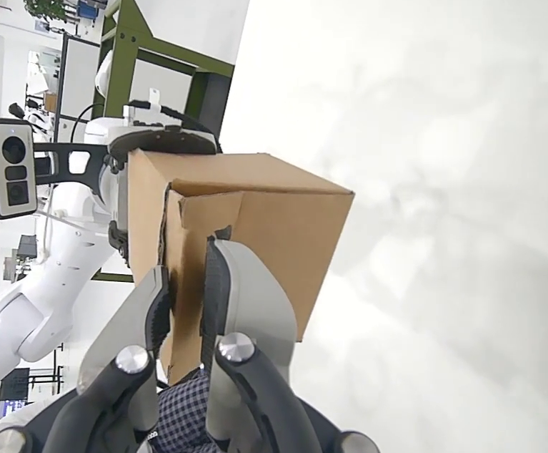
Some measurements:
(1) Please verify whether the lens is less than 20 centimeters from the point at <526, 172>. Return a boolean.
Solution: False
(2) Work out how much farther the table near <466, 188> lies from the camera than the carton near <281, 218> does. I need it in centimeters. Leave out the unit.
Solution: 14.5
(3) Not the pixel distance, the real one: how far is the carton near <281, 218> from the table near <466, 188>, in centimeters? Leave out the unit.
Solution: 20.7
